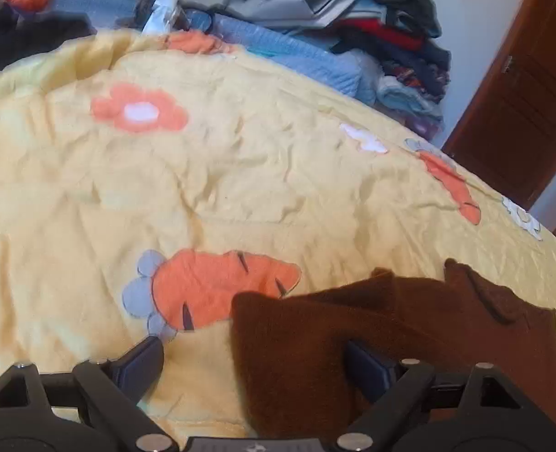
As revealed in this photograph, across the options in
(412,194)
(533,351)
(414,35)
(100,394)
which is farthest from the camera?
(414,35)

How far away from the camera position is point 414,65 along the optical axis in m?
1.581

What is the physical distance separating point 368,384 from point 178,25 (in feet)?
2.041

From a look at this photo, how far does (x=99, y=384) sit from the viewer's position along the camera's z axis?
76 millimetres

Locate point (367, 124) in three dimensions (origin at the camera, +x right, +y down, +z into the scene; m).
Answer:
(0.127, -0.145, 0.463)

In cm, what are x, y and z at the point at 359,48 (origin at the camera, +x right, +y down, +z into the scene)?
(42.1, -90.4, 155.7)

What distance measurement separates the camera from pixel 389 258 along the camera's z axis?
24.6 cm

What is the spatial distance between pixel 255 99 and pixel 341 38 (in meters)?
1.452

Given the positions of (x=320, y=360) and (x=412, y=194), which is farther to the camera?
(x=412, y=194)

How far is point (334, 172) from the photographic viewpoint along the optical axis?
0.308 m

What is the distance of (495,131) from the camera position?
1972mm

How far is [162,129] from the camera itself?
10.48 inches

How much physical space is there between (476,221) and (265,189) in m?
0.278

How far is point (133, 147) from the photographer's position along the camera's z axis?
0.236m

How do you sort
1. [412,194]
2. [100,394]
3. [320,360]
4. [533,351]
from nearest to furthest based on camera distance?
[100,394] < [320,360] < [533,351] < [412,194]

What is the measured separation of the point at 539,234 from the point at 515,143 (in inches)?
79.46

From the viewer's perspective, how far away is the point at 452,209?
360mm

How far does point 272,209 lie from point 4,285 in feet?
0.568

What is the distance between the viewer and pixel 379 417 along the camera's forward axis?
0.222 feet

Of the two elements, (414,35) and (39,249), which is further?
(414,35)

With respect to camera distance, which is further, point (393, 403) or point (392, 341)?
point (392, 341)

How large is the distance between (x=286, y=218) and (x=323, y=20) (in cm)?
149.4

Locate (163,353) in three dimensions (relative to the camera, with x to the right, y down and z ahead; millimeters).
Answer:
(-47, 52, 130)
